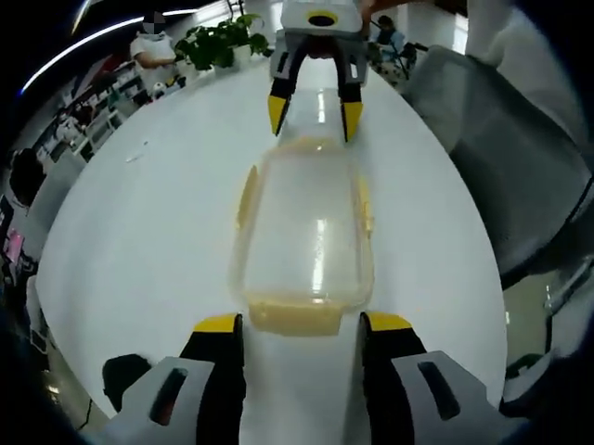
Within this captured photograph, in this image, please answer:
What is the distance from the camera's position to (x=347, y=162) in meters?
0.214

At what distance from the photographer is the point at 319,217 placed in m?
0.176

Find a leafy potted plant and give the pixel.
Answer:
(219, 44)

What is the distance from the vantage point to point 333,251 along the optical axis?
6.19 inches

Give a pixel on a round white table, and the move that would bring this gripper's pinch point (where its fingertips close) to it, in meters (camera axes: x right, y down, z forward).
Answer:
[158, 232], offset (-0.164, -0.040, 0.059)

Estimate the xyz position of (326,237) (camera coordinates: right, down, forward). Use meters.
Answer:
(0.020, 0.012, 0.164)

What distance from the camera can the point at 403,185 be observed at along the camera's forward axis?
192 mm

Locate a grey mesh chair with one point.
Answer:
(520,158)

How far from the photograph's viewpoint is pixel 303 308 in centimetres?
12.5

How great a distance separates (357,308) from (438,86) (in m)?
0.437

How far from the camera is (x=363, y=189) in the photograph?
190 millimetres

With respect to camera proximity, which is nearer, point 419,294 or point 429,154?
point 419,294

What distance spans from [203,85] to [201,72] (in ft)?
1.036

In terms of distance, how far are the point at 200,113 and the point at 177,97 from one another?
1.245 ft

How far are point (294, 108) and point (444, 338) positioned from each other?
14.89 inches

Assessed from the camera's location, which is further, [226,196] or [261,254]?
[226,196]

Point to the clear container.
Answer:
(311, 232)

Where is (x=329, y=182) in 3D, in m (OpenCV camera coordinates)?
(0.028, -0.043, 0.198)

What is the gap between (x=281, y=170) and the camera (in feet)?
0.702

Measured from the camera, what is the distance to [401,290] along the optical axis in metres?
0.135
